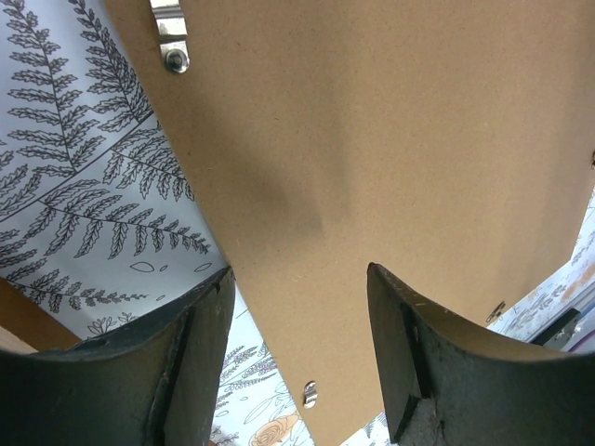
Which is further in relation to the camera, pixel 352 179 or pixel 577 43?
pixel 577 43

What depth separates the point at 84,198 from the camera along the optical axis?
110 mm

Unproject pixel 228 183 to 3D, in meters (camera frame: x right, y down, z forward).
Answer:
(-0.027, -0.015, 0.132)

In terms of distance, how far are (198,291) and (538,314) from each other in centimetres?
42.1

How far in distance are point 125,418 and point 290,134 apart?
4.02 inches

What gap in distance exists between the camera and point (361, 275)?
0.20 metres

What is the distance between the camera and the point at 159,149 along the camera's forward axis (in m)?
0.12

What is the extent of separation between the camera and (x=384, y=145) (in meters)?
0.16

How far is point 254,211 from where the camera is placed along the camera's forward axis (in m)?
0.14

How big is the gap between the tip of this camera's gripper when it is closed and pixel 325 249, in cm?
2.8

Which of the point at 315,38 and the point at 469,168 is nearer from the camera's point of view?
the point at 315,38

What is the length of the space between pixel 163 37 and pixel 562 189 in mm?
303

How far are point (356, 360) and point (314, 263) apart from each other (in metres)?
0.10

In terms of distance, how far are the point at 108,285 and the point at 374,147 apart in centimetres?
11.8

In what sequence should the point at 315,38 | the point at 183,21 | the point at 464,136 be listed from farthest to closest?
the point at 464,136, the point at 315,38, the point at 183,21

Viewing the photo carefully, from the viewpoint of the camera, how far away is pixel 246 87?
11.9cm

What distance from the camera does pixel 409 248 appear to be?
209 mm

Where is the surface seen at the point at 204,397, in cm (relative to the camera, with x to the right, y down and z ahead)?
(-2.9, 5.1, 10.6)

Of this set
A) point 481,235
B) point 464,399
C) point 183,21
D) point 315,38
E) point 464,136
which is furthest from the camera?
point 481,235

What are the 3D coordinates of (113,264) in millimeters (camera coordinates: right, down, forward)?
(-65, 14, 124)

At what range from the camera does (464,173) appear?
0.666 ft

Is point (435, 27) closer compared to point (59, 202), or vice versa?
point (59, 202)

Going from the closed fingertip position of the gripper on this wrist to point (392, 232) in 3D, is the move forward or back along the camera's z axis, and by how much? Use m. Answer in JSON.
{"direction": "forward", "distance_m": 0.044}

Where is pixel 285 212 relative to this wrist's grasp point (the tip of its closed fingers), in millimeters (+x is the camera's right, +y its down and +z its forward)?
(-5, -25, 2)

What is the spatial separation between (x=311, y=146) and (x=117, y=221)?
0.244 ft

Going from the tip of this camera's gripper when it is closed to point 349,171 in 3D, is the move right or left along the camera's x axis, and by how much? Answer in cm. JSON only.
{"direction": "right", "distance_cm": 2.2}

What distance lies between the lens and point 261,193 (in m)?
0.14
